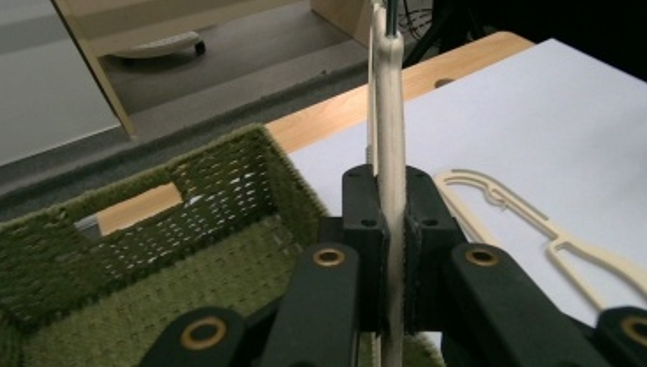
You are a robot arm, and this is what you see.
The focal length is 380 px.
The depth of the point at (607,281) is 36.4 cm.
The point at (267,210) lies at a distance from the point at (13,150) of about 128.5 cm.
The camera is separated from the point at (268,27) by 206.1 cm.
Comparing the point at (73,219) with the point at (13,150), the nearer to the camera is the point at (73,219).
